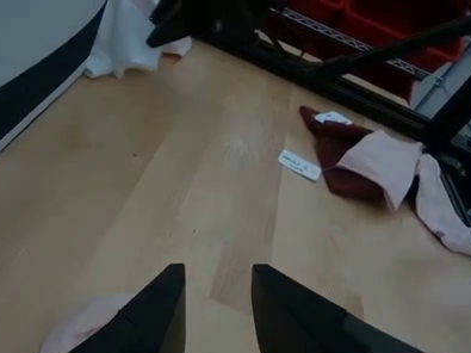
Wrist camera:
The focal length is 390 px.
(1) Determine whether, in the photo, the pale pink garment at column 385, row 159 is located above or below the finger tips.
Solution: above
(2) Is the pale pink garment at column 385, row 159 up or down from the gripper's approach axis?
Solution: down
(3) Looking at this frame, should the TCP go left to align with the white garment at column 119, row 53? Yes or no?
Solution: yes
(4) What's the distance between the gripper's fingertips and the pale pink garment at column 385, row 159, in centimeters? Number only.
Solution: 40.6
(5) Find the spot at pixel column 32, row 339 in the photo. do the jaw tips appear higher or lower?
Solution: higher
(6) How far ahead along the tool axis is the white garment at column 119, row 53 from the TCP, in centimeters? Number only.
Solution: 36.0
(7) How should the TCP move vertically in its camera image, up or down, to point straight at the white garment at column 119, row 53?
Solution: up
